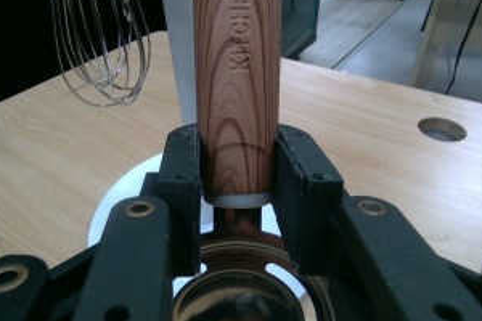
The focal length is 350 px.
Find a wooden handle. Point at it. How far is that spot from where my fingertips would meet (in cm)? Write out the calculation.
Where the fingertips would meet: pixel (243, 164), depth ≈ 11.2 cm
Wooden handle: pixel (236, 73), depth ≈ 9.5 cm
Ahead = object depth − fingertip depth = 9.5 − 11.2 = -1.7 cm
Right of the fingertips ≈ -0.3 cm
Down from the fingertips ≈ -2.6 cm
Straight-line distance = √(ahead² + right² + down²) = √((-1.7)² + (-0.3)² + (-2.6)²) = 3.1 cm
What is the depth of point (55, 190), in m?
0.366
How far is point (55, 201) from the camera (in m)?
0.353
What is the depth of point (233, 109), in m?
0.096
